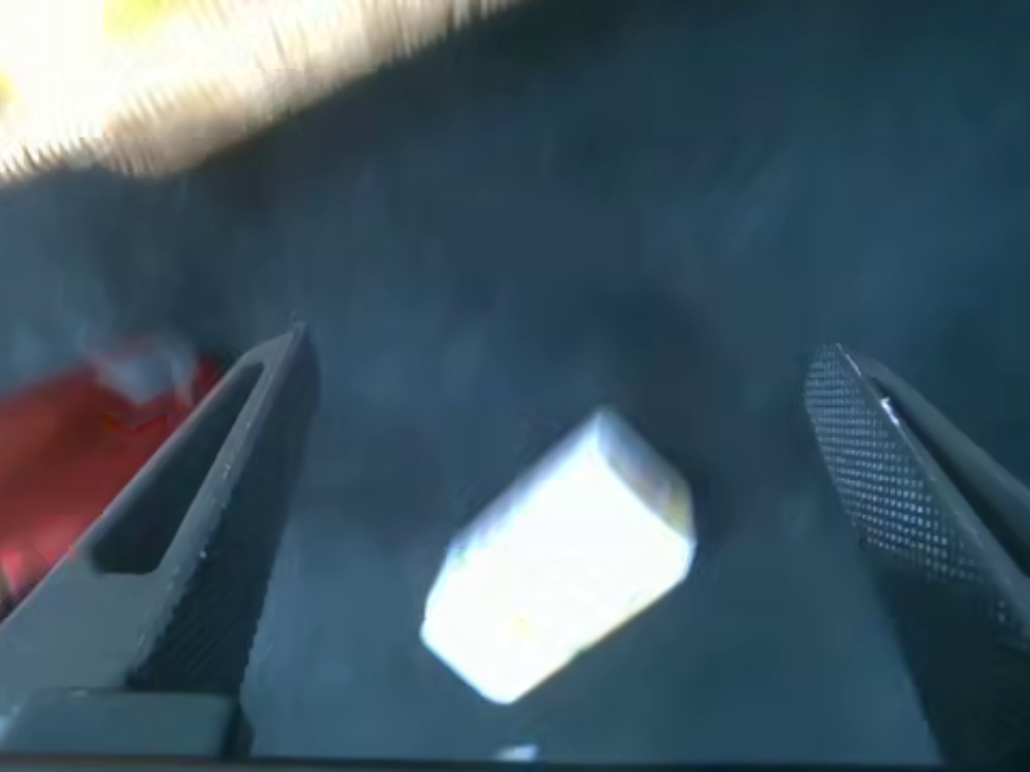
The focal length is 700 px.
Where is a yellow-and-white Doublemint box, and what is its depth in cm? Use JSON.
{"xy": [574, 550], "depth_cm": 19.8}
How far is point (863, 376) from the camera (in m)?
0.11
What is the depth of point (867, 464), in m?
0.11
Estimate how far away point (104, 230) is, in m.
0.23
